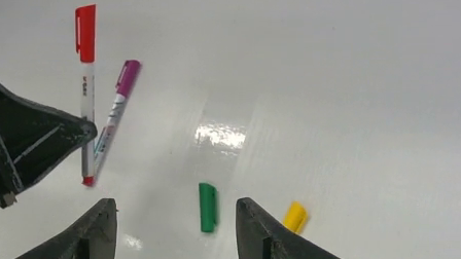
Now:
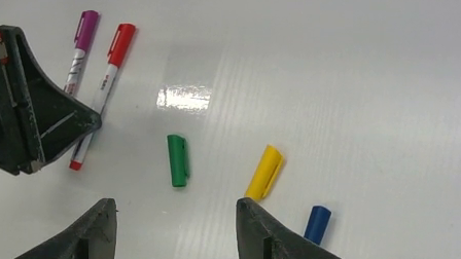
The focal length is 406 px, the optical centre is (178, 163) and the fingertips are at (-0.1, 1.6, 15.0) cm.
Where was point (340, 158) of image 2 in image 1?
[361, 219]
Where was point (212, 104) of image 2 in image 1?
[242, 157]
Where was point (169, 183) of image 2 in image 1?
[197, 228]
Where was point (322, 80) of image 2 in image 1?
[348, 144]
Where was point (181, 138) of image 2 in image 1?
[212, 186]
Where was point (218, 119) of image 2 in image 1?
[247, 172]
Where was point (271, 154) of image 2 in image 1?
[296, 210]
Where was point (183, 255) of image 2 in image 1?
out of view
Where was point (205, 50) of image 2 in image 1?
[239, 104]
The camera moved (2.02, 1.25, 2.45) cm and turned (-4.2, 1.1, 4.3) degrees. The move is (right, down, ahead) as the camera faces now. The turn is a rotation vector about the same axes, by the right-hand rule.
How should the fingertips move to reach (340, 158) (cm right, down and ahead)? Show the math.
Match in image 1: (361, 219)
Lens distortion: small
With the camera's turn undone = (361, 219) rotated by (4.2, -1.1, -4.3) degrees = (353, 175)
Shift in y = 175 - 158 = 17 px
Pixels from centre = 175 - 163 = 12 px
Depth = (focal length * move down - pixels from centre * move ahead) / shift = (406 * 1.25 - 12 * 2.45) / 17 = (507.5 - 29.4) / 17 = 478.1 / 17 = 28.1 cm
Right of the camera = (x - centre x) * depth / focal length = (340 - 178) * 28.1 / 406 = 11.2 cm
Down from the camera = (y - centre y) * depth / focal length = (158 - 163) * 28.1 / 406 = -0.3 cm
From the fingertips = (right, down, depth) - fingertips = (11.2, -0.3, 28.1) - (-0.1, 1.6, 15.0) = (11.3, -1.9, 13.1) cm
If I closed now, would that point be between the fingertips? no
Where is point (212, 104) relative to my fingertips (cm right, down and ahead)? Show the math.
Match in image 1: (242, 157)
Lens distortion: small
With the camera's turn undone = (242, 157) rotated by (4.2, -1.1, -4.3) degrees = (233, 123)
Shift in x = 233 - 212 = 21 px
Pixels from centre = 233 - 178 = 55 px
Depth = (focal length * move right - pixels from centre * move ahead) / shift = (406 * 2.02 - 55 * 2.45) / 21 = (820.12 - 134.75) / 21 = 685.37 / 21 = 32.6 cm
Right of the camera = (x - centre x) * depth / focal length = (212 - 178) * 32.6 / 406 = 2.7 cm
Down from the camera = (y - centre y) * depth / focal length = (104 - 163) * 32.6 / 406 = -4.7 cm
From the fingertips = (right, down, depth) - fingertips = (2.7, -4.7, 32.6) - (-0.1, 1.6, 15.0) = (2.8, -6.3, 17.6) cm
If I closed now, would that point be between the fingertips? no
